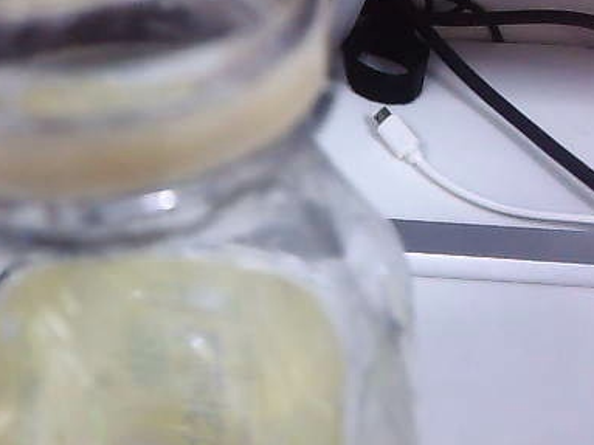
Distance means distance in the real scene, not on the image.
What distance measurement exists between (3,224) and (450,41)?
8.71 inches

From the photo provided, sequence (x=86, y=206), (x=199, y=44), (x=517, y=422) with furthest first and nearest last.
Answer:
1. (x=199, y=44)
2. (x=86, y=206)
3. (x=517, y=422)

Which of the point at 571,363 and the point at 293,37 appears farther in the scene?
the point at 293,37

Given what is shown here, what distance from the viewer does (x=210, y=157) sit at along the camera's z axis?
0.27m

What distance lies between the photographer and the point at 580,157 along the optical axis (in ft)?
0.99

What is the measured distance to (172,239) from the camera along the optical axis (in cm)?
23.1

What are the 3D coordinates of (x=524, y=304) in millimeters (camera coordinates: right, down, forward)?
(76, 28, 243)

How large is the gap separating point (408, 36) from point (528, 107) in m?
0.06

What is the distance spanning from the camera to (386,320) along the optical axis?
226 mm

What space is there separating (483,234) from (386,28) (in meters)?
0.11

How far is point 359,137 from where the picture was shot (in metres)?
0.29

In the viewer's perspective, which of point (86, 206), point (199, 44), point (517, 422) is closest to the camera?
point (517, 422)

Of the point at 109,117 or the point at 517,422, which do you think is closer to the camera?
the point at 517,422

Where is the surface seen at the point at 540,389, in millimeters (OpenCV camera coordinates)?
(74, 51, 219)

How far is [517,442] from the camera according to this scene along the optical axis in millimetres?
205

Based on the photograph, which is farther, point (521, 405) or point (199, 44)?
point (199, 44)

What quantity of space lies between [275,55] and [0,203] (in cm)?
12.5

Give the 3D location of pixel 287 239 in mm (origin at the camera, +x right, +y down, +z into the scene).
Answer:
(-3, 6, 239)

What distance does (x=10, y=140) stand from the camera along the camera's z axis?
0.799 feet

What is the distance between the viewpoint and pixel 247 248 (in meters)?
0.23

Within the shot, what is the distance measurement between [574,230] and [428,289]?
0.204ft

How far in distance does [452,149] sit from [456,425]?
126 mm

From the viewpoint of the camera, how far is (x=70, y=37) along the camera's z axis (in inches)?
10.61
